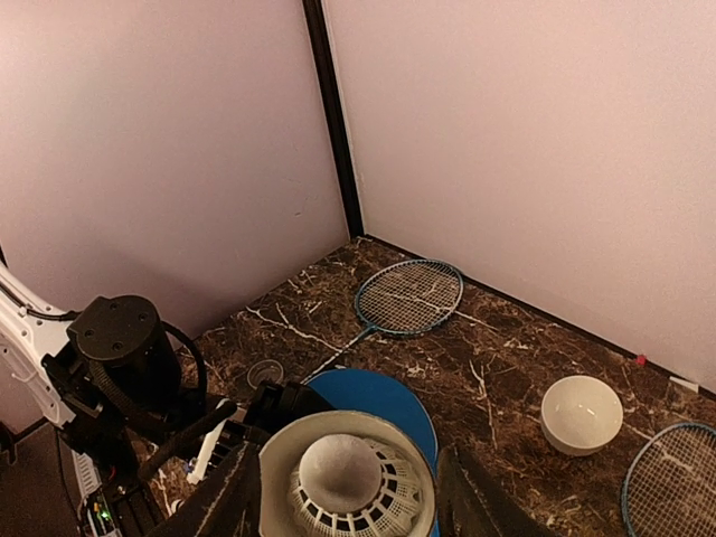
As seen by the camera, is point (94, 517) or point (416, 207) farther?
point (416, 207)

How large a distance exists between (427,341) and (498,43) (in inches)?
20.31

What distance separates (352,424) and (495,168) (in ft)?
1.98

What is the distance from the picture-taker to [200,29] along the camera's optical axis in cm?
59.3

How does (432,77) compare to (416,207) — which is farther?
(416,207)

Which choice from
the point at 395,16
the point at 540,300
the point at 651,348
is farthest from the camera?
the point at 540,300

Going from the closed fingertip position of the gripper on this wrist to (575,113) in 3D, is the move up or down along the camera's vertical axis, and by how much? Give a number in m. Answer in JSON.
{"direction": "up", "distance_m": 0.281}

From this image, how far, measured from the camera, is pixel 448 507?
0.09 metres

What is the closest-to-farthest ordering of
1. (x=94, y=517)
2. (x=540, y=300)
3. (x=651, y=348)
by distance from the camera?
(x=94, y=517) → (x=651, y=348) → (x=540, y=300)

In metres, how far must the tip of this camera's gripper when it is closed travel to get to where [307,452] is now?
0.04

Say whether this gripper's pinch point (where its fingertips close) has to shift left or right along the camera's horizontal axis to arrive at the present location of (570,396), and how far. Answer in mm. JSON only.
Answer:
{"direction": "right", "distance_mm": 313}

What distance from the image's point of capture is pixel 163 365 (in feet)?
0.72

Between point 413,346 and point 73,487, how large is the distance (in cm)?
66.8

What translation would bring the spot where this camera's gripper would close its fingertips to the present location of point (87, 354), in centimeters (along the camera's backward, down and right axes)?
(-9.5, -0.2, -15.5)

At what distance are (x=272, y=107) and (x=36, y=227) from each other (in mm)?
533

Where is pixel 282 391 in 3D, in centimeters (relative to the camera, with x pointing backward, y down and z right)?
(-24.3, 8.0, -4.3)

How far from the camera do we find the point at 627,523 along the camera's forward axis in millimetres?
319

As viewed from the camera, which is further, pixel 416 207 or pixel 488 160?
pixel 416 207

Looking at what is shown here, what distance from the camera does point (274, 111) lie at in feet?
2.52

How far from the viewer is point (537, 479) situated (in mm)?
414

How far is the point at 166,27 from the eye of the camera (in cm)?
54.8

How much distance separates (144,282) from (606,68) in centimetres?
87.7

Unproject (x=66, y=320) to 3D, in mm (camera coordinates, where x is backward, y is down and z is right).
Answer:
(-274, 45, -248)

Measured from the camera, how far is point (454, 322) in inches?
27.00

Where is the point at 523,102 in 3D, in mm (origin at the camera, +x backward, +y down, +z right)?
(-520, -262, 275)

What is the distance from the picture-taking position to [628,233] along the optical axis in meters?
0.48

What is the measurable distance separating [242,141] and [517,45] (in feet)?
1.82
